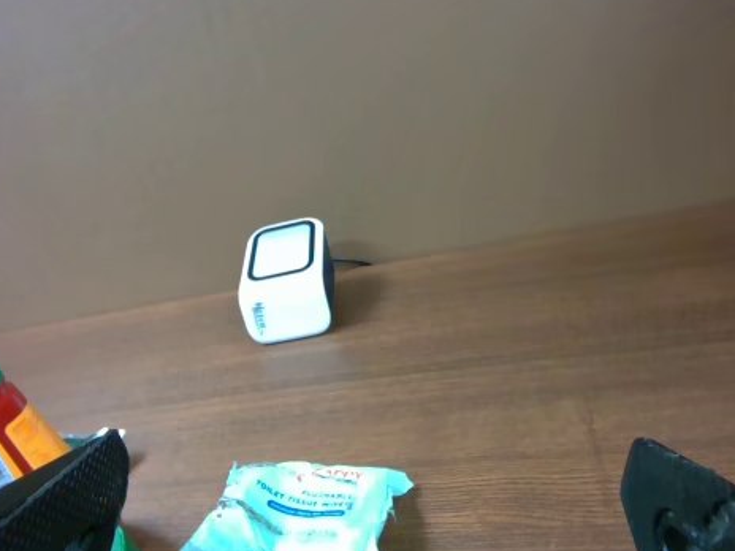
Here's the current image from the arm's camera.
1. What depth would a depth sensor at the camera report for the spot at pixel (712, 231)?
That's 51.2 cm.
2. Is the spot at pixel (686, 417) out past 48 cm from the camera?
No
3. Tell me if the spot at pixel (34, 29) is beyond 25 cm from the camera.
Yes
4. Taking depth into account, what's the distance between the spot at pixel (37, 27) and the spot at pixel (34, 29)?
Best guess: 0.5 cm.
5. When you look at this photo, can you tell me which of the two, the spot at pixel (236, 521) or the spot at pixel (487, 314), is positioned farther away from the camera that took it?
The spot at pixel (487, 314) sits farther back.
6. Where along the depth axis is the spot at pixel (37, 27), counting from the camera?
Somewhere near 56.0 cm.
